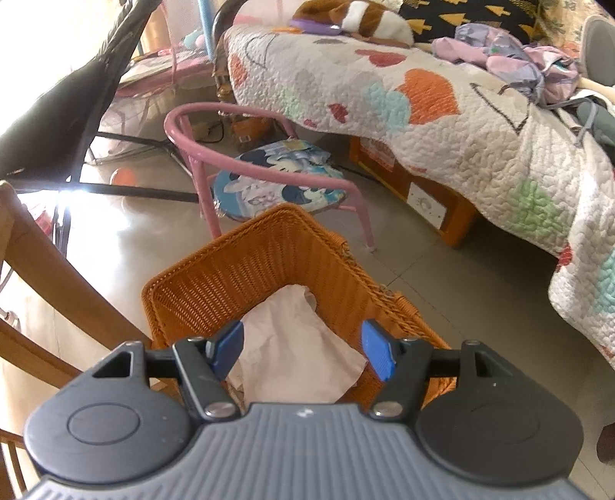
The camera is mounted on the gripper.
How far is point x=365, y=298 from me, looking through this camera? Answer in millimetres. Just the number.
397
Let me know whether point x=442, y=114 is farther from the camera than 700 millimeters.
Nope.
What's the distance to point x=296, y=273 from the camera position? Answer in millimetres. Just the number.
546
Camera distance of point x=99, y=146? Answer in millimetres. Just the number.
978
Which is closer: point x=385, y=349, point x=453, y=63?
point x=385, y=349
